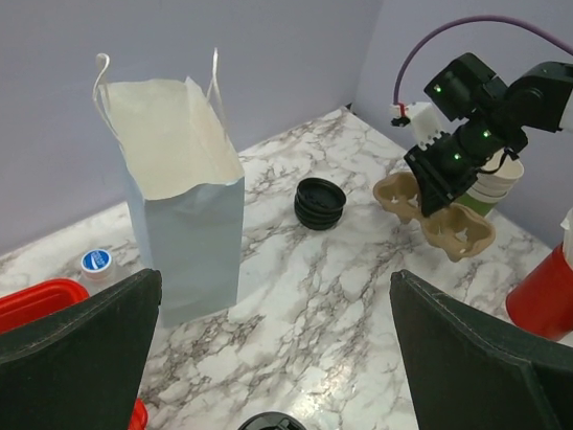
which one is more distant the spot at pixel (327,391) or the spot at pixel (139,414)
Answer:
The spot at pixel (327,391).
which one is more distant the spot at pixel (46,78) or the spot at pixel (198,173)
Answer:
The spot at pixel (46,78).
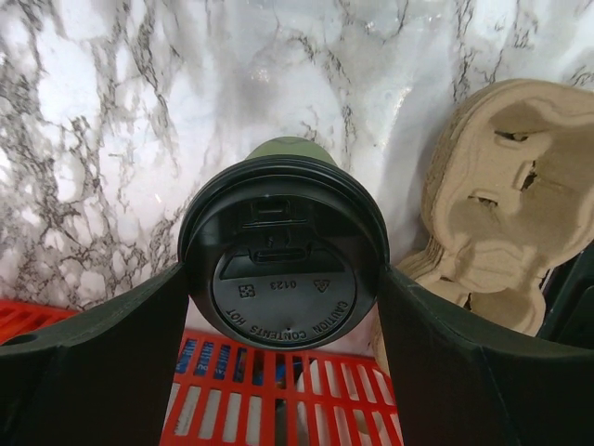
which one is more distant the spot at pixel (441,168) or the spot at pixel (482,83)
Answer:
The spot at pixel (482,83).
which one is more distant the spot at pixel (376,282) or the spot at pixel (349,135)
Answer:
The spot at pixel (349,135).
